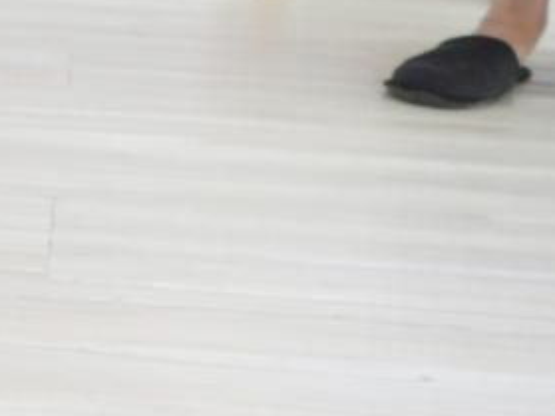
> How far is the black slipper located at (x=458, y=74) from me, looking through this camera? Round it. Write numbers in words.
Two hundred forty-seven centimetres.
